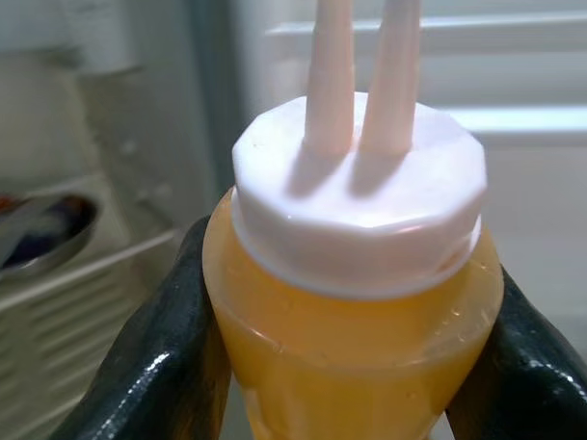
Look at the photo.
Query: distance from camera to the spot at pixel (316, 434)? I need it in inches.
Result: 2.6in
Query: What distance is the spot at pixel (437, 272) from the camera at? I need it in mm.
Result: 58mm
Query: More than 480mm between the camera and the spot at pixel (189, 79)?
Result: no
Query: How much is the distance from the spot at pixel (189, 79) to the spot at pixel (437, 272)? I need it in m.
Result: 0.266m
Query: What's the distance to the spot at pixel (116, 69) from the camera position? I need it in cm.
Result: 35.3cm
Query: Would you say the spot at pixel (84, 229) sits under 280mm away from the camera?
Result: no
